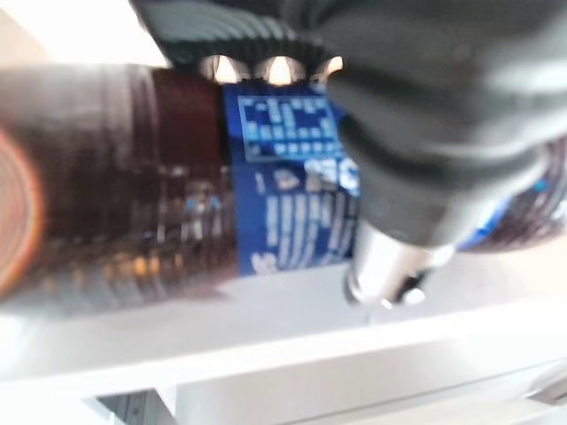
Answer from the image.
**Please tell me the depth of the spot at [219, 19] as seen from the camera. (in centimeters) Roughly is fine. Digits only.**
6

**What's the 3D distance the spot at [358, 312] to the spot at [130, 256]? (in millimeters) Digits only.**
89

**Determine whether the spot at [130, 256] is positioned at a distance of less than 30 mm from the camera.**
no

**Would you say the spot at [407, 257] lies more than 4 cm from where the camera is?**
yes

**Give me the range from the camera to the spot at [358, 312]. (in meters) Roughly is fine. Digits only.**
0.12

